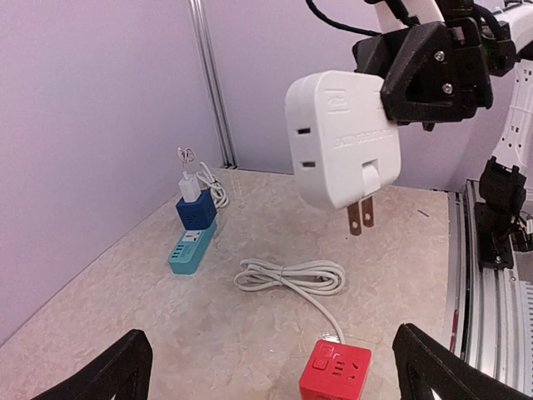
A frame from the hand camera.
[request] Were the photo printed and hung upside down on a wall, which of the red block seen at (336, 371) or the white plug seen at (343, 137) would be seen nearer the ceiling?
[reply] The red block.
[request] Scanning this photo from top to bottom, which do you reach first, the red block seen at (336, 371) or the white plug?
[reply] The white plug.
[request] Adding atmospheric haze in post, where far objects fade toward gray, which of the red block seen at (336, 371) or the white plug would keep more of its original color?
[reply] The white plug.
[request] Which would a tape measure from the camera show a bigger reading for, the red block seen at (336, 371) or the white plug?
[reply] The red block.
